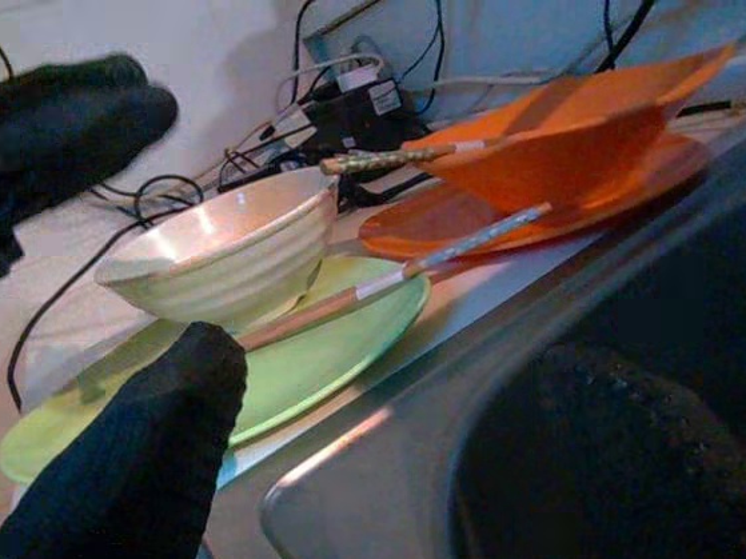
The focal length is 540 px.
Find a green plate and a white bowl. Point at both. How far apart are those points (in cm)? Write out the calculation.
Green plate: at (295, 372), depth: about 25.3 cm
White bowl: at (232, 260), depth: about 26.6 cm
Gap across the image: about 6.4 cm
Depth gap = 26.6 - 25.3 = 1.3 cm
Distance = sqrt(gap across the image^2 + depth gap^2) = sqrt(6.4^2 + 1.3^2) = 6.5 cm
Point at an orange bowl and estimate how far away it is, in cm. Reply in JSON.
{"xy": [565, 143], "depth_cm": 27.4}
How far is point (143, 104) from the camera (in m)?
0.190
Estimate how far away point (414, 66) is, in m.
0.656
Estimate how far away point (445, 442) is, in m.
0.188
